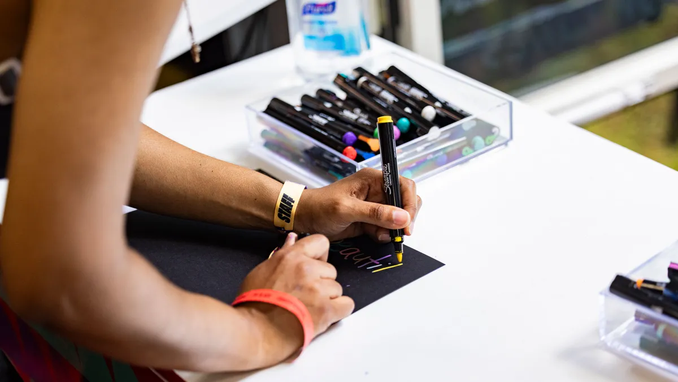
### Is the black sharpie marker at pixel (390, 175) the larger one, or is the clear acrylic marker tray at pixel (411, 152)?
The clear acrylic marker tray

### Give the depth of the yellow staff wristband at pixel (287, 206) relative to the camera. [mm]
1045 mm

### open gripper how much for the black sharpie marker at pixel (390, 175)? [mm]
12 mm

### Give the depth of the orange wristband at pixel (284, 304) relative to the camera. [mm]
900 mm

